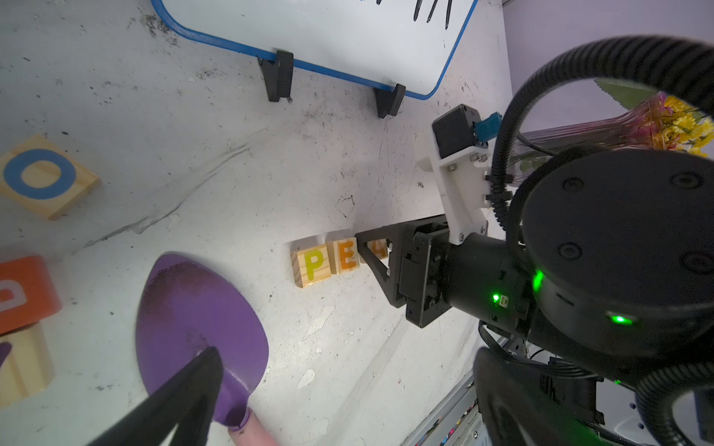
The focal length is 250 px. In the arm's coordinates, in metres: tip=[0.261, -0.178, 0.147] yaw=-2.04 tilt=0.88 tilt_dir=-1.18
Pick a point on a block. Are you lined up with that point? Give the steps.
Block: pixel (311, 261)
Where the gripper would land if lowered vertically: (260, 315)
Gap right in the picture ~ 0.046 m
Gap up in the picture ~ 0.036 m
Picture right, in the arm's axes = (cos(yaw), sin(yaw)) = (cos(-2.04), sin(-2.04)) = (-0.452, -0.892)
Picture up, in the arm's axes = (-sin(yaw), cos(yaw)) = (0.892, -0.452)
Move = gap right * picture right + gap up * picture up = 0.046 * (-0.452, -0.892) + 0.036 * (0.892, -0.452) = (0.011, -0.057) m
Goal = tip + move = (0.261, -0.178) + (0.011, -0.057) = (0.272, -0.235) m
Length of the move = sqrt(0.011**2 + (-0.057)**2) = 0.058 m
Lined up (within 0.02 m)? 0.058 >= 0.02, so no
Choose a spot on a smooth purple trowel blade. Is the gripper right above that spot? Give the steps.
Smooth purple trowel blade: pixel (194, 312)
Where the gripper would land if lowered vertically: (260, 315)
Gap right in the picture ~ -0.039 m
Gap up in the picture ~ 0.006 m
Picture right, in the arm's axes = (cos(yaw), sin(yaw)) = (cos(-2.04), sin(-2.04)) = (-0.452, -0.892)
Picture up, in the arm's axes = (-sin(yaw), cos(yaw)) = (0.892, -0.452)
Move = gap right * picture right + gap up * picture up = -0.039 * (-0.452, -0.892) + 0.006 * (0.892, -0.452) = (0.023, 0.032) m
Goal = tip + move = (0.261, -0.178) + (0.023, 0.032) = (0.284, -0.146) m
Length of the move = sqrt(0.023**2 + 0.032**2) = 0.039 m
Lined up (within 0.02 m)? 0.039 >= 0.02, so no
